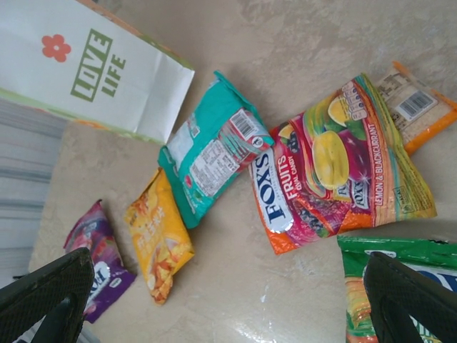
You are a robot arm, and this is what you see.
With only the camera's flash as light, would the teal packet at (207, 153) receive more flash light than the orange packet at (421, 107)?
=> No
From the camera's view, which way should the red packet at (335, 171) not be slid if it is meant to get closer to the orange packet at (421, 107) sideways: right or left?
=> Left
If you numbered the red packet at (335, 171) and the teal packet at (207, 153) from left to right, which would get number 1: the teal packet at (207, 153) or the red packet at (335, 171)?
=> The teal packet
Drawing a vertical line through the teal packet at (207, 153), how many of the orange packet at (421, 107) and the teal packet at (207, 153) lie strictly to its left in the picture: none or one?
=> None
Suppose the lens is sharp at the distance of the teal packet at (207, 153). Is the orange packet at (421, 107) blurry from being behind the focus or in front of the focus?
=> In front of the focus
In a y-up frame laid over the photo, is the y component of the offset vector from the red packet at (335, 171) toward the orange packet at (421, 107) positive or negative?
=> Positive
